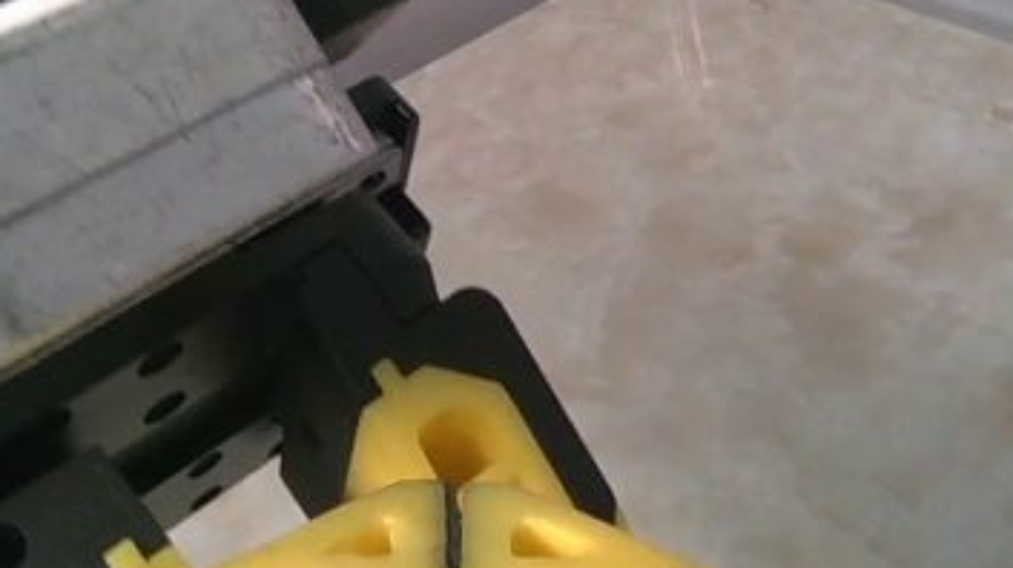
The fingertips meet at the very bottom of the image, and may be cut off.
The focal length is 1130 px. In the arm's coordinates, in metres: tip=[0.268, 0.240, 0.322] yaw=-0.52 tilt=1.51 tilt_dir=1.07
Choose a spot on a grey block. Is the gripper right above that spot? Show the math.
Grey block: pixel (81, 164)
Spot straight below the gripper: below the picture
Gap right in the picture: about -0.024 m
Gap up in the picture: about 0.016 m
Picture right, in the arm's axes = (cos(yaw), sin(yaw)) = (cos(-0.52), sin(-0.52)) = (0.868, -0.497)
Picture up, in the arm's axes = (-sin(yaw), cos(yaw)) = (0.497, 0.868)
Move = gap right * picture right + gap up * picture up = -0.024 * (0.868, -0.497) + 0.016 * (0.497, 0.868) = (-0.013, 0.026) m
New position = tip + move = (0.268, 0.240) + (-0.013, 0.026) = (0.255, 0.266) m
Distance to move = sqrt((-0.013)^2 + 0.026^2) = 0.029 m
Lined up (within 0.02 m)? 0.029 >= 0.02, so no
